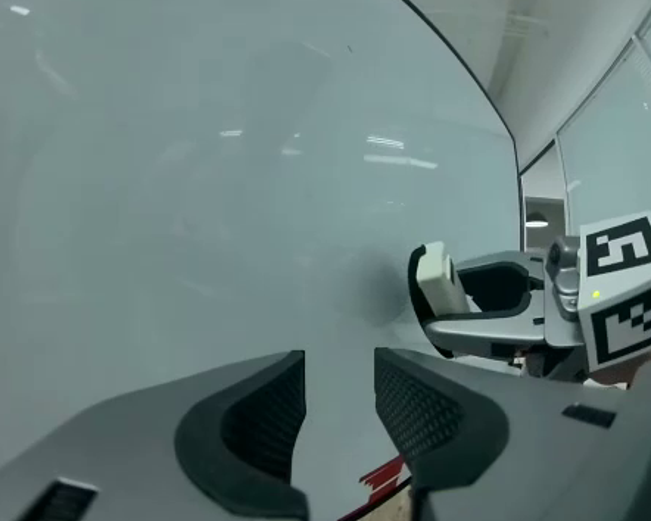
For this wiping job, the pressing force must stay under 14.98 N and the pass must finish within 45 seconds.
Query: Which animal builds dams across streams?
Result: The beaver
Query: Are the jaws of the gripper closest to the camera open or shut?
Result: They are open, with a clear gap between them.
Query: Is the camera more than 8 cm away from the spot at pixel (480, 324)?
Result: yes
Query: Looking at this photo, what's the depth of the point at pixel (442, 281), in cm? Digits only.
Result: 16.1
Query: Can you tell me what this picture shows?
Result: Two robot grippers are working in front of a big, glossy whiteboard-like surface, with some red marks near the bottom.
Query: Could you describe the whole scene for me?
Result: A shiny, pale surface fills most of the view and reflects the overhead lights. Grey gripper jaws with black textured pads reach in from the bottom, while a second gripper with black-and-white square markers comes in from the right. Behind it are white walls, glass panels and a dark hanging lamp.
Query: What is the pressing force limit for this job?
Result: The pressing force must stay under 14.98 N.
